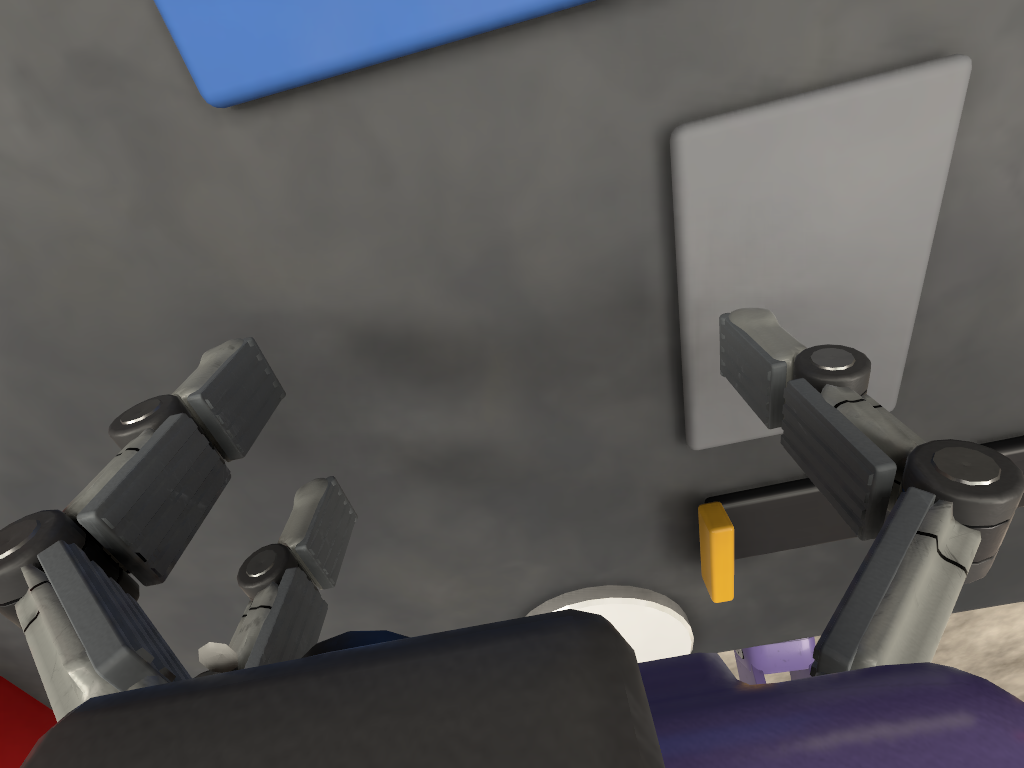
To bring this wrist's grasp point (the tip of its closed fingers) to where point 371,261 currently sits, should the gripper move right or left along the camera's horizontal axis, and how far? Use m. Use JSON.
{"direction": "left", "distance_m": 0.044}

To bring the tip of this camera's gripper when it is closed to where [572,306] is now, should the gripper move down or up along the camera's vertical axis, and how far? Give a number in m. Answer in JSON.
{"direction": "up", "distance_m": 0.029}

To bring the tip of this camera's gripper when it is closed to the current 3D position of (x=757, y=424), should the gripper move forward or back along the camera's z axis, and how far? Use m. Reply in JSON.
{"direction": "forward", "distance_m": 0.039}

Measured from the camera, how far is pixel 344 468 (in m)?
0.206

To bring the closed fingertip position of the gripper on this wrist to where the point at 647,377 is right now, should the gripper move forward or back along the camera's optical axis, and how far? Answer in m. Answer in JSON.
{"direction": "forward", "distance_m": 0.035}

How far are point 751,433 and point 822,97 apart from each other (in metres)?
0.114

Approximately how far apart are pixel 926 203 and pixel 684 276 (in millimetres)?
72

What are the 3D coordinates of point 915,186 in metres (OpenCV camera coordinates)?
(0.118, -0.058, 0.147)

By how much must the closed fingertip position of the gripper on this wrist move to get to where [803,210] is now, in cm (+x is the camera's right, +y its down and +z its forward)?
(8.8, -5.4, -0.4)

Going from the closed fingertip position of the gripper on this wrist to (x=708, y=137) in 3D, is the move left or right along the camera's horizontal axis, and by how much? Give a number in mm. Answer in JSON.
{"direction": "right", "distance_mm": 55}

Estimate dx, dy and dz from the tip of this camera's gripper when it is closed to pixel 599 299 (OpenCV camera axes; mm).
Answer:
(31, -31, 17)

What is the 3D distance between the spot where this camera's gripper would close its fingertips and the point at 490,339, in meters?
0.030

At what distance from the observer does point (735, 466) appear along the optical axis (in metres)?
0.215

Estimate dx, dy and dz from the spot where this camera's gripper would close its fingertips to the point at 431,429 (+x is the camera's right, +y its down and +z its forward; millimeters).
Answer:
(-31, 16, 43)

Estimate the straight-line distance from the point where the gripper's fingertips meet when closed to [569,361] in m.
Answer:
0.038

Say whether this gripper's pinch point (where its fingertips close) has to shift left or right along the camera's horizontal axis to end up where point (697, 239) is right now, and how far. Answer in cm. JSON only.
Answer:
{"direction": "right", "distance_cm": 5.8}

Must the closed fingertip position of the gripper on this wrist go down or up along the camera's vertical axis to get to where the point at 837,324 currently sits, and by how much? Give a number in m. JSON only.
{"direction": "up", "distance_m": 0.023}

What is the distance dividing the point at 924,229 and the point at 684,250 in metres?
0.074

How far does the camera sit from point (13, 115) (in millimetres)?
135

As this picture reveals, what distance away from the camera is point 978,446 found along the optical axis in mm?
85
